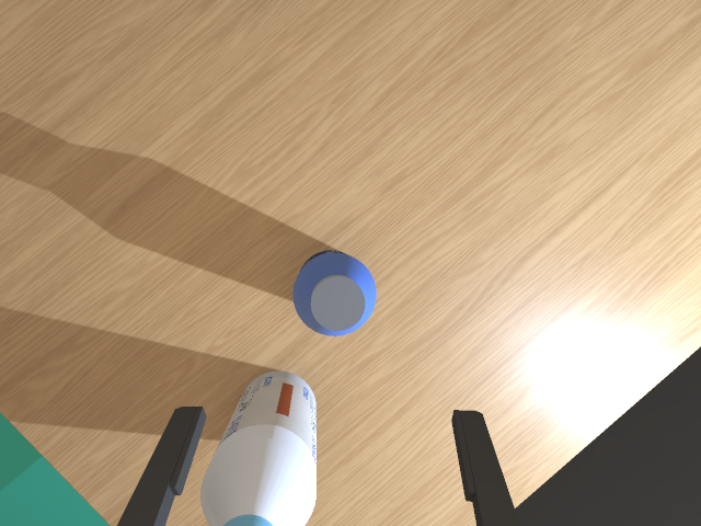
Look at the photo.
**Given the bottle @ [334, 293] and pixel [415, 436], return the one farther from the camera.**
That's pixel [415, 436].

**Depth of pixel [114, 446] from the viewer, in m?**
Its depth is about 0.364 m.

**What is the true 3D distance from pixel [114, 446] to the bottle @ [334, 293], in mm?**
About 263 mm apart.

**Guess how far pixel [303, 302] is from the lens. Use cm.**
26.5 cm or so.

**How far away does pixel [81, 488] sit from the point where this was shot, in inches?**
Approximately 14.3 in.

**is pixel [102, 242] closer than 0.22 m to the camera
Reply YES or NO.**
NO.

